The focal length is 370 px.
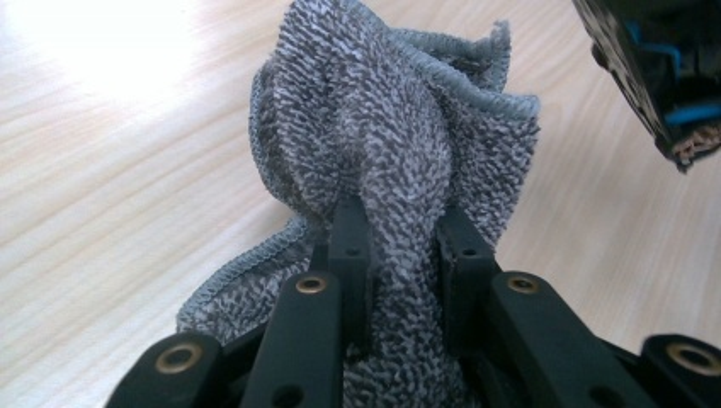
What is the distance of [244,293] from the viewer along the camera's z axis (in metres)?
0.10

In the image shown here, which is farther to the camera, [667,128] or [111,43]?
[111,43]

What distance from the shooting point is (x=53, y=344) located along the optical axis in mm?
134

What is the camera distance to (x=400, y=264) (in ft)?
0.26

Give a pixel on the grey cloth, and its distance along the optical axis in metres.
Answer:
(400, 153), 0.085 metres

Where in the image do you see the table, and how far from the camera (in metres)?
(109,170), 0.170 metres

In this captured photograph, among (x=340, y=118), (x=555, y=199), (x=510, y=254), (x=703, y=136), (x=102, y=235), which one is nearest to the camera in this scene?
(x=340, y=118)

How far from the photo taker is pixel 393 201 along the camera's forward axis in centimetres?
8.3

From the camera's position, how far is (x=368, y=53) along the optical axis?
8.8 centimetres

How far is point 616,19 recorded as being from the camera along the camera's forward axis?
0.339 feet

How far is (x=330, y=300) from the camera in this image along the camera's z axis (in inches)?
2.53

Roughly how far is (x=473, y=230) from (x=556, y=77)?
26.2 cm

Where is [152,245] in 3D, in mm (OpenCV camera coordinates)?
(-90, 18, 158)

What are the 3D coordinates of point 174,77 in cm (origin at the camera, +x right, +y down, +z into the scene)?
(-10.3, -7.0, 20.3)

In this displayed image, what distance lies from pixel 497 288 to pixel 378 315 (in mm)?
25

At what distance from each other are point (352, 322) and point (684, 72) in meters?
0.12

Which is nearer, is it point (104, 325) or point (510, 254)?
point (104, 325)

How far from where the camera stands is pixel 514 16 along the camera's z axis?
31.4 cm

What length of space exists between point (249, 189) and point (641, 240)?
0.23 m
